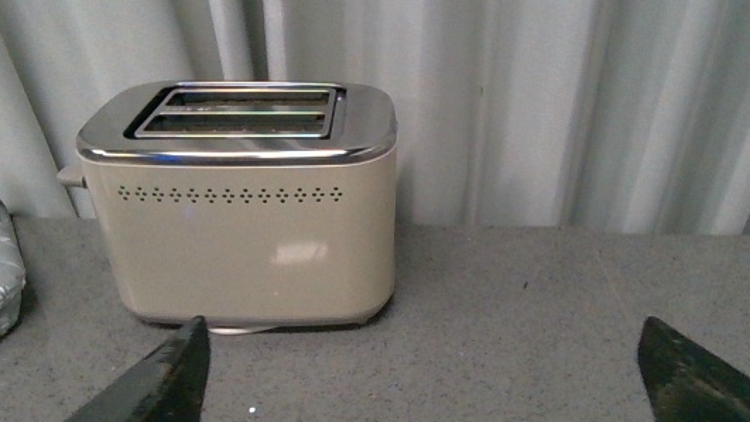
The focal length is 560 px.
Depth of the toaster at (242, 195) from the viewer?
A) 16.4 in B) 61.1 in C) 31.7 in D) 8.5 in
A) 16.4 in
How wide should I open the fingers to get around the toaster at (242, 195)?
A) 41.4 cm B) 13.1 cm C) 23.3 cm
C) 23.3 cm
